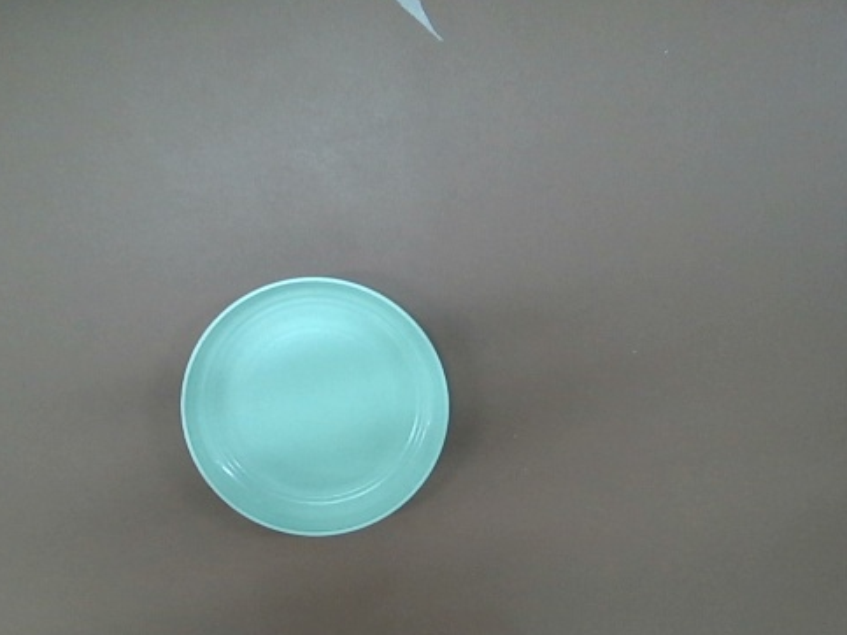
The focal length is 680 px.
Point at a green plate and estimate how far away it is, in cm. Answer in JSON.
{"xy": [316, 406], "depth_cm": 52.5}
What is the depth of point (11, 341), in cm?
50.9
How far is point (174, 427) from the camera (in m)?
0.53
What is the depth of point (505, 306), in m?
0.51
